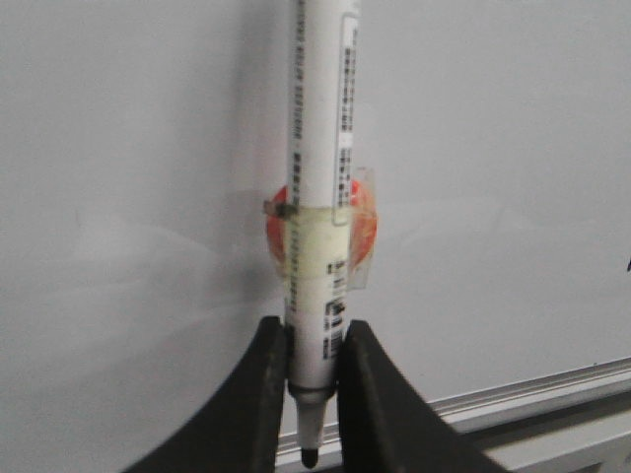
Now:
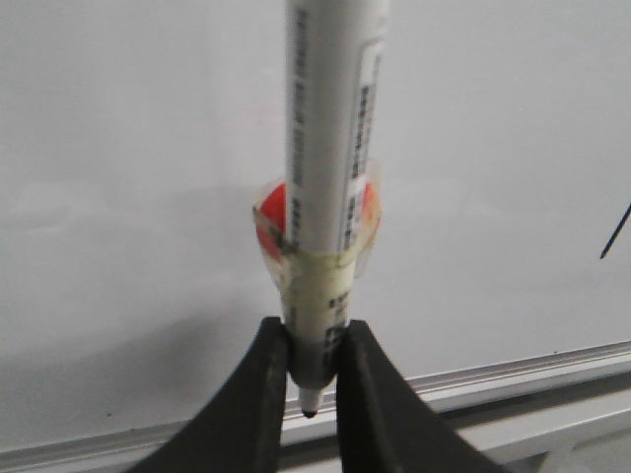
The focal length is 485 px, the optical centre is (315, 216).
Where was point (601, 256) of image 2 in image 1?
[628, 268]
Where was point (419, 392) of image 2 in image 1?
[465, 409]
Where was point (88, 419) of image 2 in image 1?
hidden
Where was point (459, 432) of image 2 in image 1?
[510, 447]
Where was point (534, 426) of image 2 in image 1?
[584, 437]
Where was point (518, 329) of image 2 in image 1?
[555, 343]
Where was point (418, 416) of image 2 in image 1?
on the gripper
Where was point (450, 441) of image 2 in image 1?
on the gripper
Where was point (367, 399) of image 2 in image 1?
on the gripper
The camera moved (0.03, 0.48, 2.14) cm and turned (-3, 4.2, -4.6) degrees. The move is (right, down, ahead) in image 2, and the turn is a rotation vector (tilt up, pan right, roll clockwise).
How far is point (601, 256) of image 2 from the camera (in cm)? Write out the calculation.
In image 1: (628, 268)
Lens distortion: small
Without the rotation = (628, 268) rotated by (3, -4.2, 4.6) degrees = (575, 263)
Parallax in x = 575 - 601 = -26 px
Pixels from centre = 575 - 315 = 260 px
Depth = (focal length × move right - pixels from centre × move ahead) / parallax = (485 × 0.03 - 260 × 2.14) / (-26) = (14.55 - 556.4) / (-26) = -541.85 / (-26) = 20.8 cm
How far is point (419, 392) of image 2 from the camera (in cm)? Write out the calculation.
In image 1: (465, 409)
Lens distortion: small
Without the rotation = (465, 409) rotated by (3, -4.2, 4.6) degrees = (410, 386)
Parallax in x = 410 - 419 = -9 px, too small to triangulate
Depth ≈ 20.2 cm
